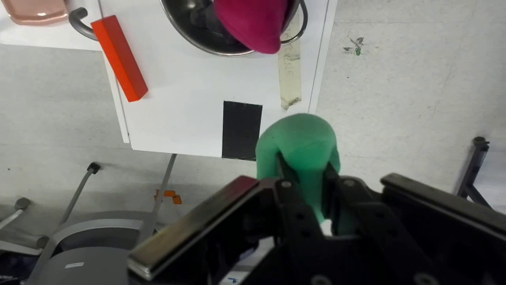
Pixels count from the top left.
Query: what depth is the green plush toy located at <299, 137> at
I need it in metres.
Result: 0.158 m
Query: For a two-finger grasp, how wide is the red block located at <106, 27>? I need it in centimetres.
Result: 2.8 cm
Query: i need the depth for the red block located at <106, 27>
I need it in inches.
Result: 11.5 in
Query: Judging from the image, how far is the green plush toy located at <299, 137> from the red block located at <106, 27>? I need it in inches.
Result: 9.7 in
